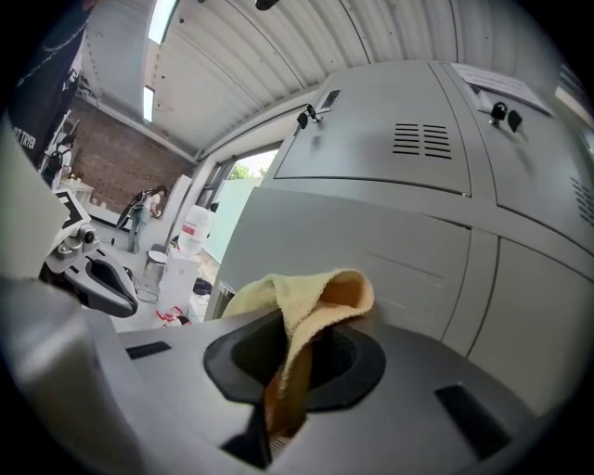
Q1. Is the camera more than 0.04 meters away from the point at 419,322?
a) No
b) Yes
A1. b

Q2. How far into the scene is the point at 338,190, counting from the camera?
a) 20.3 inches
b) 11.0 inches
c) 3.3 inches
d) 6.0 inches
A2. d

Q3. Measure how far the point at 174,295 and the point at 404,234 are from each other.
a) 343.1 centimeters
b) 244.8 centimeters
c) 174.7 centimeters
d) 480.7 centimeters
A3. c

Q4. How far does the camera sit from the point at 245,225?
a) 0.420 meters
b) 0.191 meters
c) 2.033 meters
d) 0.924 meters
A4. b

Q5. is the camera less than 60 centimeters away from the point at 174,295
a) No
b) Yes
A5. a

